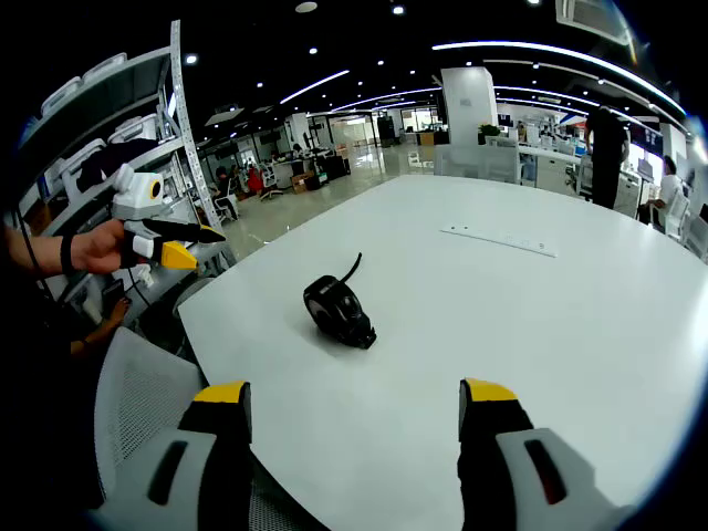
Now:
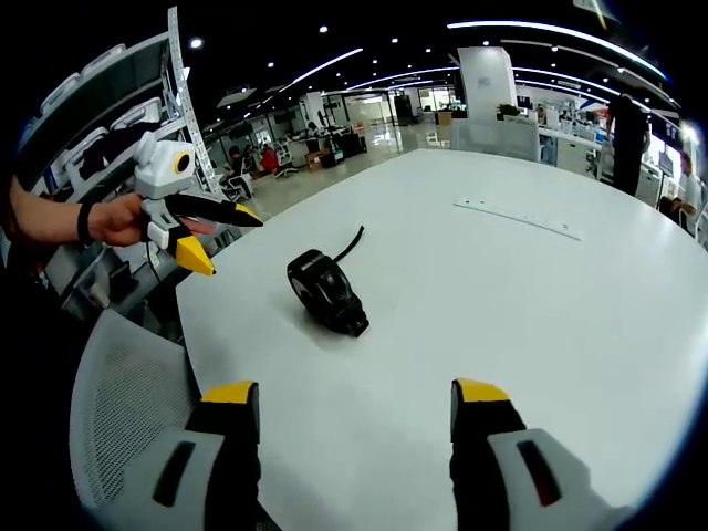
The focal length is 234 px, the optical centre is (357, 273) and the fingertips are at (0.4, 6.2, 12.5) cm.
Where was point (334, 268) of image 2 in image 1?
[348, 291]
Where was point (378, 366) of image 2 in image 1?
[388, 373]
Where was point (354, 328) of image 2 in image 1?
[365, 341]
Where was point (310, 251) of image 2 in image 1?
[324, 277]
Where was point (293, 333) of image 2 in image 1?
[307, 347]
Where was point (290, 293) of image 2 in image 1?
[303, 313]
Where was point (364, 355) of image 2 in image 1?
[374, 366]
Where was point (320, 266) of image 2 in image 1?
[336, 289]
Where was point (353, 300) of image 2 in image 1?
[363, 318]
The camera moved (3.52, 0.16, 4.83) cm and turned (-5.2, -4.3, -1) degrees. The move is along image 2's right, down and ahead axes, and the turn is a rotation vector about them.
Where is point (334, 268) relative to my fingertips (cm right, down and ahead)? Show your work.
Same point in image 1: (348, 291)
Lens distortion: small
Corrected for the turn = (348, 291) rotated by (5.2, 4.3, 1) degrees = (365, 270)
Shift in x = 365 - 334 = 31 px
Pixels from centre = 365 - 357 = 8 px
Depth = (focal length * move right - pixels from centre * move ahead) / shift = (234 * 3.52 - 8 * 4.83) / 31 = (823.68 - 38.64) / 31 = 785.04 / 31 = 25.3 cm
Right of the camera = (x - centre x) * depth / focal length = (334 - 357) * 25.3 / 234 = -2.5 cm
Down from the camera = (y - centre y) * depth / focal length = (268 - 273) * 25.3 / 234 = -0.5 cm
Offset = (right, down, depth) - fingertips = (-2.5, -0.5, 25.3) - (0.4, 6.2, 12.5) = (-2.9, -6.7, 12.8) cm
Between the fingers? no
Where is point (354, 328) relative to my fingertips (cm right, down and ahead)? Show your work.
Same point in image 1: (365, 341)
Lens distortion: small
Corrected for the turn = (365, 341) rotated by (5.2, 4.3, 1) degrees = (381, 319)
Shift in x = 381 - 354 = 27 px
Pixels from centre = 381 - 357 = 24 px
Depth = (focal length * move right - pixels from centre * move ahead) / shift = (234 * 3.52 - 24 * 4.83) / 27 = (823.68 - 115.92) / 27 = 707.76 / 27 = 26.2 cm
Right of the camera = (x - centre x) * depth / focal length = (354 - 357) * 26.2 / 234 = -0.3 cm
Down from the camera = (y - centre y) * depth / focal length = (328 - 273) * 26.2 / 234 = 6.2 cm
Offset = (right, down, depth) - fingertips = (-0.3, 6.2, 26.2) - (0.4, 6.2, 12.5) = (-0.7, 0.0, 13.7) cm
Between the fingers? no
